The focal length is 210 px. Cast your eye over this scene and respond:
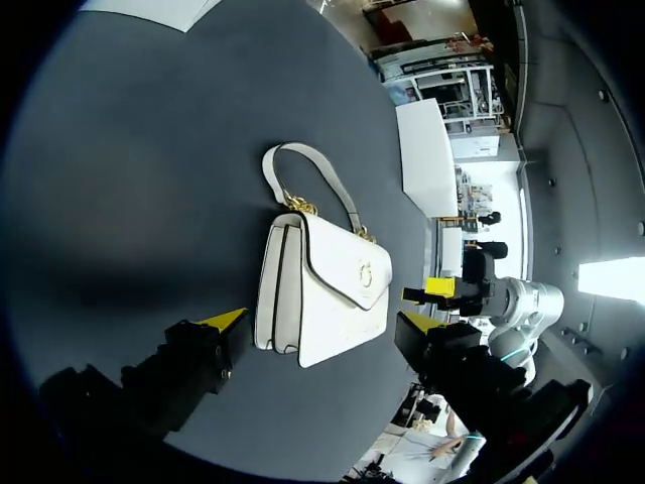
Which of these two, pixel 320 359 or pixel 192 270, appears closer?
pixel 192 270

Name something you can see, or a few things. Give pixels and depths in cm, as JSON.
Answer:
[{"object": "bag", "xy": [323, 297], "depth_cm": 19.1}]

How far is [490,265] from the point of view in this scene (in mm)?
274

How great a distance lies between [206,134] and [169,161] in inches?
1.69

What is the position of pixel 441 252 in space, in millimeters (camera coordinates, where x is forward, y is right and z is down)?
(1352, 855, 87)

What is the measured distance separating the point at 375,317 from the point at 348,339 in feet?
0.243

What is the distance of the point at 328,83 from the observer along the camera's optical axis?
0.296m

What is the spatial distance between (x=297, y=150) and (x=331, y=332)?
0.675 ft

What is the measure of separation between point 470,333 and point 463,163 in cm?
613.0

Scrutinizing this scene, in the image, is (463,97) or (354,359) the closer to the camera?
(354,359)

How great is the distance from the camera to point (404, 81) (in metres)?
2.431

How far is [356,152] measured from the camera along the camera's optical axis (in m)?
0.358

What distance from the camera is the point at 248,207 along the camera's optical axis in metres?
0.192

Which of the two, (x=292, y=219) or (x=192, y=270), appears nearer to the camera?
(x=192, y=270)

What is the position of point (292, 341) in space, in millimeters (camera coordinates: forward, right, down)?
(169, -25, 87)

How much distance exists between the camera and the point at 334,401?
11.92 inches

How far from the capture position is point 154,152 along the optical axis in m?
0.118

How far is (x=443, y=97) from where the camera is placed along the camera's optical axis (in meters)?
2.664
